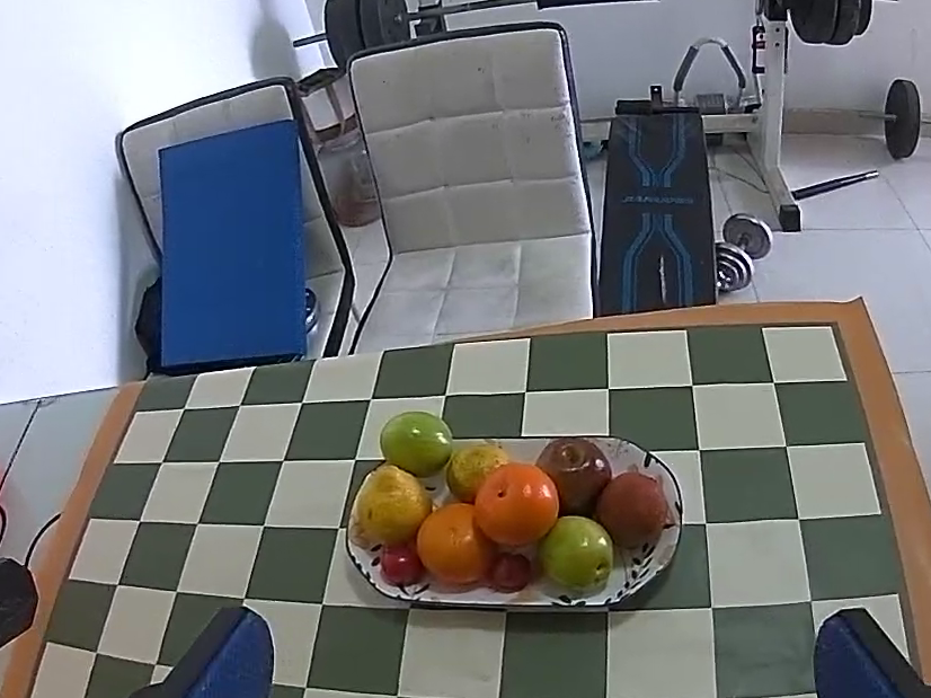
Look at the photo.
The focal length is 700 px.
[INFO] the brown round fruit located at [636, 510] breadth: 5 centimetres
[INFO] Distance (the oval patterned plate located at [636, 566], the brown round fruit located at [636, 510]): 5 centimetres
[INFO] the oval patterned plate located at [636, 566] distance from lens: 53 centimetres
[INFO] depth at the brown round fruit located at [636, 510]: 51 centimetres
